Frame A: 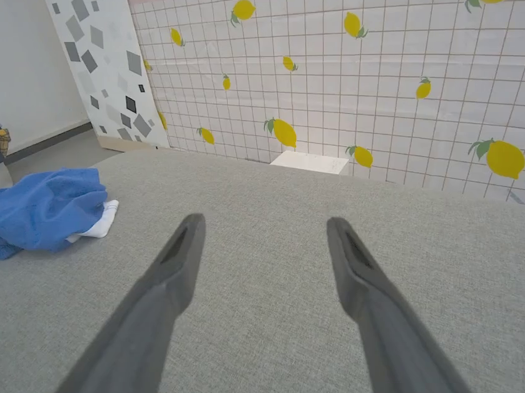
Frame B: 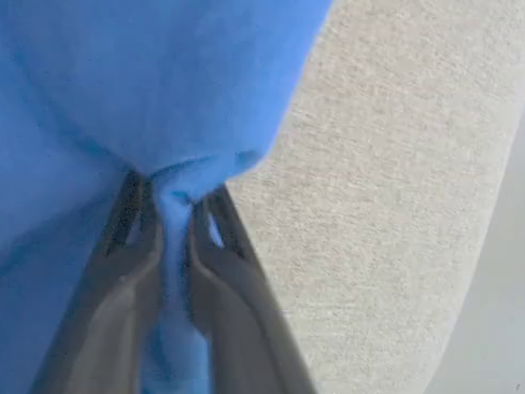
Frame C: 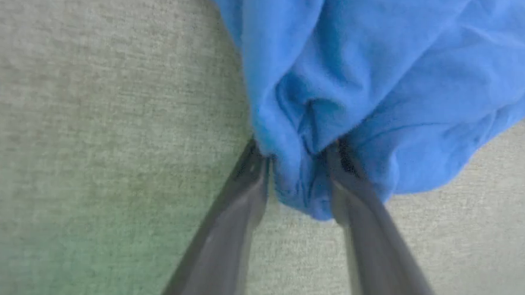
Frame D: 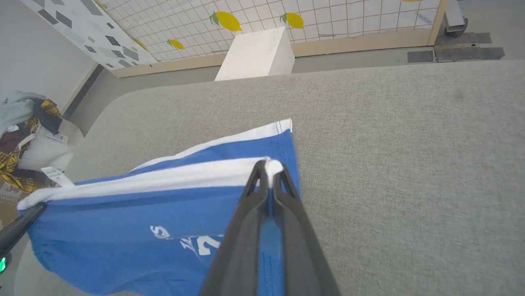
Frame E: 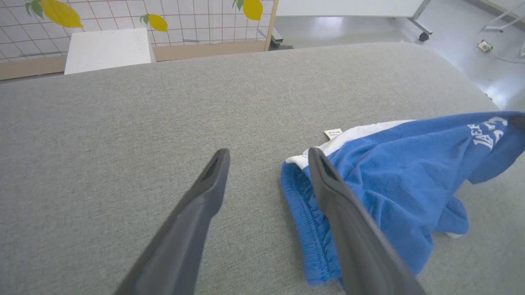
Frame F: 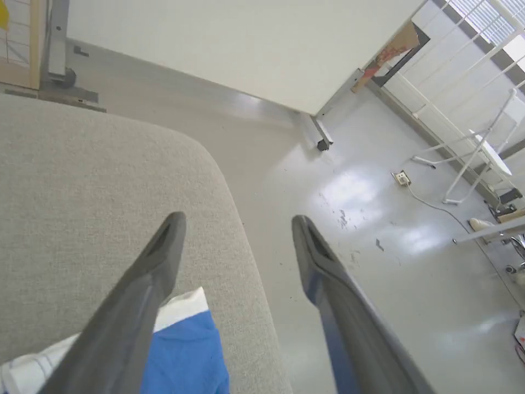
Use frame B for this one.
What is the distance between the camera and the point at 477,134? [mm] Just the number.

258

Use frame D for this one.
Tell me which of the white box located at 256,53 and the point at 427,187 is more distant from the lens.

white box located at 256,53

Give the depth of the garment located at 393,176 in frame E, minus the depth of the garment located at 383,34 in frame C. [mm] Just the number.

89

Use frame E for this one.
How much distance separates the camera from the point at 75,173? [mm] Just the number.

182

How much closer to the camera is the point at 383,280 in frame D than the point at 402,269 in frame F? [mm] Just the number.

1113

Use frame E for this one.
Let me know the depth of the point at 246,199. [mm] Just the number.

196

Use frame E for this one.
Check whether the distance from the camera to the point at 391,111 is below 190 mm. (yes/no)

no

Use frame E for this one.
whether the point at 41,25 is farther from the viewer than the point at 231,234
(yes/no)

yes

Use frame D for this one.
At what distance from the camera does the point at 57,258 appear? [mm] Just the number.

215

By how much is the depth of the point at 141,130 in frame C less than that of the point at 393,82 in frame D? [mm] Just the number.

143

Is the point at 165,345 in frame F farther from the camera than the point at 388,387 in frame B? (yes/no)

no

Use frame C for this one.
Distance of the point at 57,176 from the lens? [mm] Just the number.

86

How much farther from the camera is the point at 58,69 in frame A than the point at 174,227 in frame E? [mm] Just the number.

1622

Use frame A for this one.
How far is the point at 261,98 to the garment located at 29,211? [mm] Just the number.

773

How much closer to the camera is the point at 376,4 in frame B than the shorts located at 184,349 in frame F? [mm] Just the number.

39

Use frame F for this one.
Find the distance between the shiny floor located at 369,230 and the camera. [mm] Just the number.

1285

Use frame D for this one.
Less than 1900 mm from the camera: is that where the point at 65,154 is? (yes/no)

yes

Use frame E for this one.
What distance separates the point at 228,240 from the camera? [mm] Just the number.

175

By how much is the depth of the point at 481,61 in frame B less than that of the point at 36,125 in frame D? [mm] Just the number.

794

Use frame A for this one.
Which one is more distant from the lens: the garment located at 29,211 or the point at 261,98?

point at 261,98

